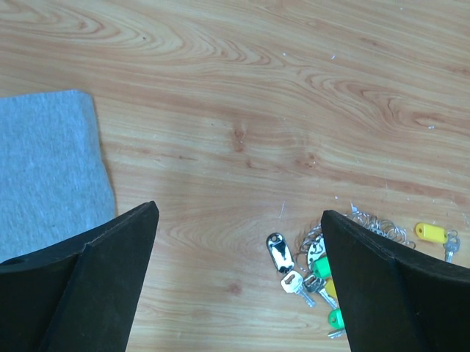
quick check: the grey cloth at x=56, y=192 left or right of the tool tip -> It's left for the grey cloth at x=56, y=192.
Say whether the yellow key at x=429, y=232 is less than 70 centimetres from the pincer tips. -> yes
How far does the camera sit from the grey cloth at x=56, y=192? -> Roughly 26.4 centimetres from the viewpoint.
